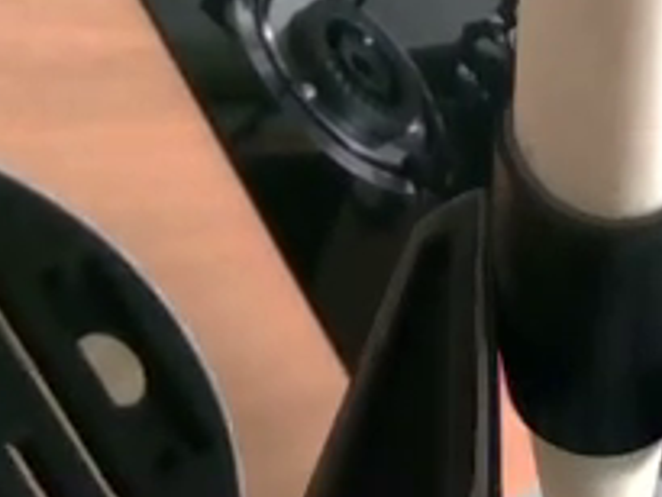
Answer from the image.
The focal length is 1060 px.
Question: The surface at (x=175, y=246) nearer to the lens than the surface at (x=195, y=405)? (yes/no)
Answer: no

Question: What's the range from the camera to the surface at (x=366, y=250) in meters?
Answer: ~0.703 meters

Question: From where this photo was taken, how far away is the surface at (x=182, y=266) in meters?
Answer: ~0.576 meters

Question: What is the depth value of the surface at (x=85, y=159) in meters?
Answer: ~0.573 meters

